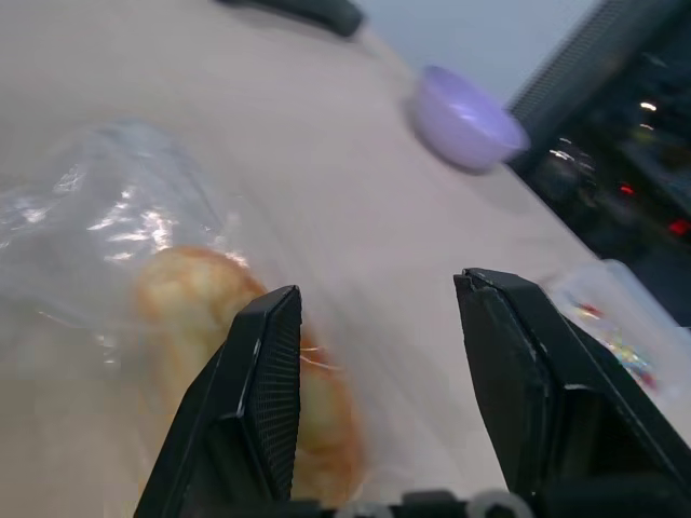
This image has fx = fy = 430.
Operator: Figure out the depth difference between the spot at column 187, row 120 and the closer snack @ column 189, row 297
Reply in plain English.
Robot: Depth difference is 0.108 m.
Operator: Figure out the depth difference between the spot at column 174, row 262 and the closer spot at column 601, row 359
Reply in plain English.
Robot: Depth difference is 0.093 m.
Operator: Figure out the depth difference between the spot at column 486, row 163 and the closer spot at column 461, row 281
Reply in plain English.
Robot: Depth difference is 0.322 m.
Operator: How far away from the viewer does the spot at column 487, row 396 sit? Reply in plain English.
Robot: Somewhere near 0.080 m.
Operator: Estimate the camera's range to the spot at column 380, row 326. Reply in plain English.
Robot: About 0.231 m.
